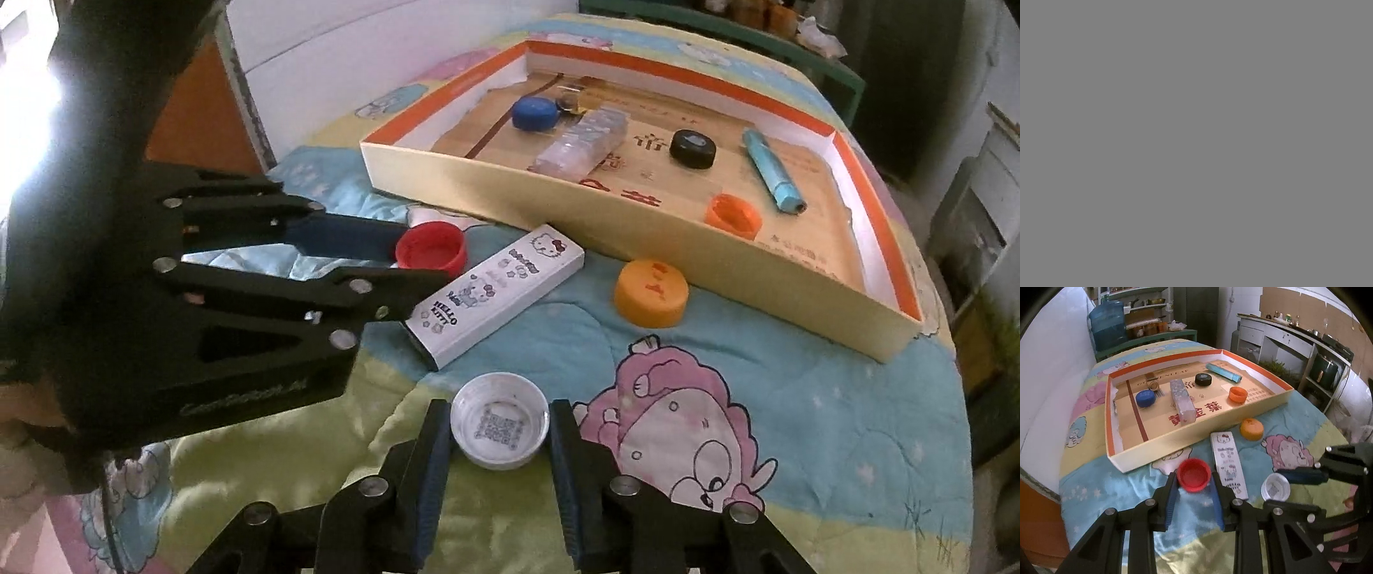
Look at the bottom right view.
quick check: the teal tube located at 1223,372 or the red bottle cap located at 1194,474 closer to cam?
The red bottle cap.
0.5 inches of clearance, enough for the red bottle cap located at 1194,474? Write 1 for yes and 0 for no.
0
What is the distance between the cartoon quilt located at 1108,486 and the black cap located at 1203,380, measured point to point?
Around 8.2 inches.
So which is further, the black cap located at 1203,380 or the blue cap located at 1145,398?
The black cap.
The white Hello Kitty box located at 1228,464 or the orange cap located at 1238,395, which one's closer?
The white Hello Kitty box.
